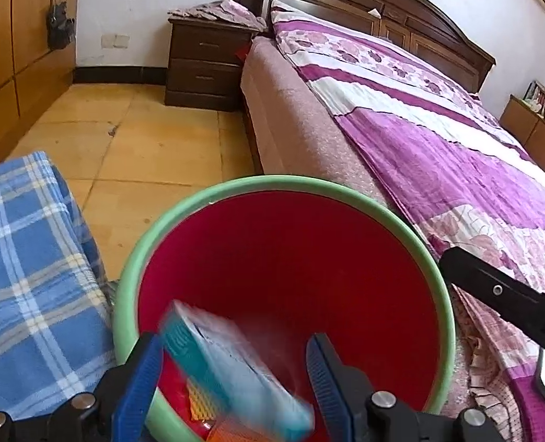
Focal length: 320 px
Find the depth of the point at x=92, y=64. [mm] Approximately 1670 millimeters.
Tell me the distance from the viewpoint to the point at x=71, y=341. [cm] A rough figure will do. Somewhere near 16 centimeters.
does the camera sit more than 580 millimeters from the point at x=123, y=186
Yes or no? Yes.
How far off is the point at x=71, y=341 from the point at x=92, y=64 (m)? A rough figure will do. Around 2.13 meters, point to point.
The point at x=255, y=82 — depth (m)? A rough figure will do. I'd estimate 1.33 meters.
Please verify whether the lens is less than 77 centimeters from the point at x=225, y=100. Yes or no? No.
